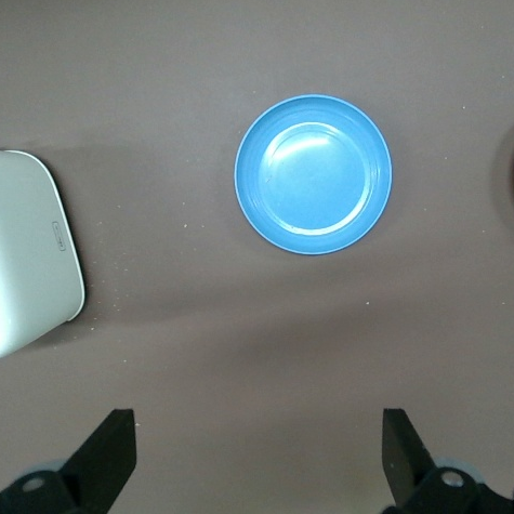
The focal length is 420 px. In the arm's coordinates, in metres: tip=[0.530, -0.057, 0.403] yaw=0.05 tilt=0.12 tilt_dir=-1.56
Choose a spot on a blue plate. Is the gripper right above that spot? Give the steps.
Blue plate: pixel (313, 162)
Going straight down, the gripper lands at: (280, 243)
Error right in the image ≈ 0.044 m
Error up in the image ≈ 0.103 m
Image right, in the arm's axes = (cos(yaw), sin(yaw)) = (cos(0.05), sin(0.05)) = (0.999, 0.050)
Image up, in the arm's axes = (-sin(yaw), cos(yaw)) = (-0.050, 0.999)
Move = error right * image right + error up * image up = 0.044 * (0.999, 0.050) + 0.103 * (-0.050, 0.999) = (0.039, 0.105) m
Target = tip + move = (0.530, -0.057) + (0.039, 0.105) = (0.569, 0.048) m
Distance to move = sqrt(0.039^2 + 0.105^2) = 0.112 m
Lined up (within 0.02 m)? 0.112 >= 0.02, so no
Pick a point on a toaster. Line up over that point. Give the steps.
Toaster: pixel (10, 281)
Going straight down, the gripper lands at: (280, 243)
Error right in the image ≈ -0.272 m
Error up in the image ≈ -0.010 m
Image right, in the arm's axes = (cos(yaw), sin(yaw)) = (cos(0.05), sin(0.05)) = (0.999, 0.050)
Image up, in the arm's axes = (-sin(yaw), cos(yaw)) = (-0.050, 0.999)
Move = error right * image right + error up * image up = -0.272 * (0.999, 0.050) + (-0.010) * (-0.050, 0.999) = (-0.271, -0.024) m
Target = tip + move = (0.530, -0.057) + (-0.271, -0.024) = (0.259, -0.081) m
Distance to move = sqrt((-0.271)^2 + (-0.024)^2) = 0.272 m
Lined up to begin with (within 0.02 m)? 0.272 >= 0.02, so no
